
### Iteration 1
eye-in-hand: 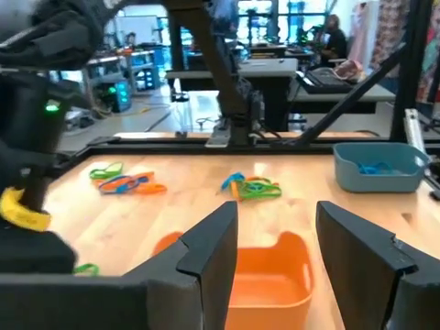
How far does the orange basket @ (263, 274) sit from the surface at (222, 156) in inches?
15.5
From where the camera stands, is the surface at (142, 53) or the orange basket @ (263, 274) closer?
orange basket @ (263, 274)
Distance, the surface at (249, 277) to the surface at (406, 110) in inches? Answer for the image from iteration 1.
20.2
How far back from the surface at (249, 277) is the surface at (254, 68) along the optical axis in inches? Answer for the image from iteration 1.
29.8

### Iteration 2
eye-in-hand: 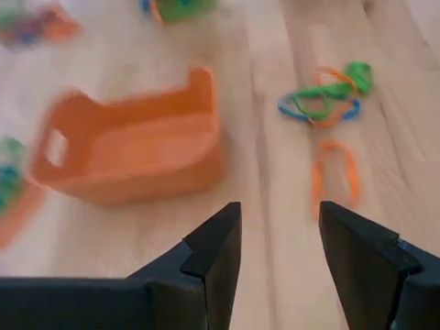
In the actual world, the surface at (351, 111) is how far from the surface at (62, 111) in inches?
10.4
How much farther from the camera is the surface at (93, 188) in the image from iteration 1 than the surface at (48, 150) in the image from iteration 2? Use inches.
12.2
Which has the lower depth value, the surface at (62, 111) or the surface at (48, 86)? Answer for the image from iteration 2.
surface at (62, 111)
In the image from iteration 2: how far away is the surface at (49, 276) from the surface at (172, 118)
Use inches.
6.9
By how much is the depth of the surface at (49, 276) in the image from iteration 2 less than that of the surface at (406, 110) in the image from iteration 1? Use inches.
13.1
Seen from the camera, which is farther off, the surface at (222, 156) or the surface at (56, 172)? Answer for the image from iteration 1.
surface at (222, 156)
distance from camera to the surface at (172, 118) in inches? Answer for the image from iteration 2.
12.1
